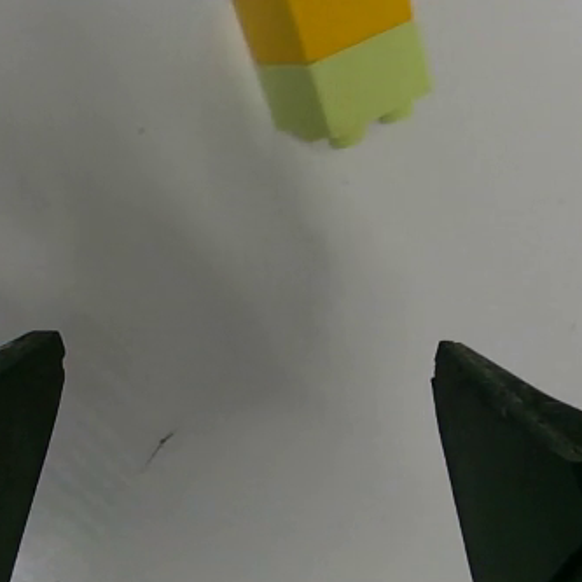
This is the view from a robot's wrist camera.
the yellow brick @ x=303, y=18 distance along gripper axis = 0.064 m
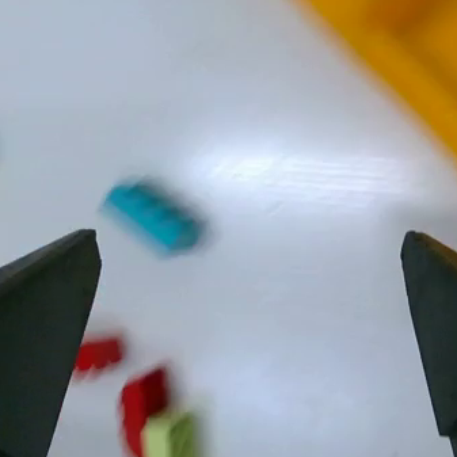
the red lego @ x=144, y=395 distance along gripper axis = 0.037 m
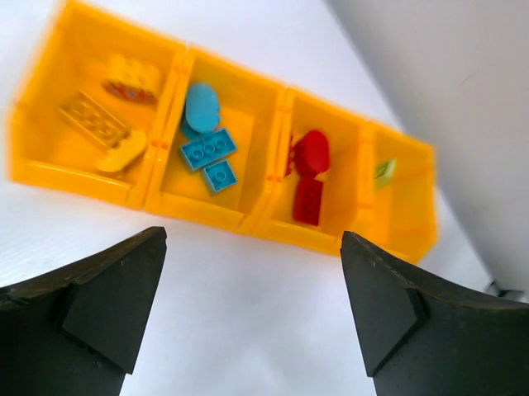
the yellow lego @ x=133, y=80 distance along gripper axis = 0.240 m
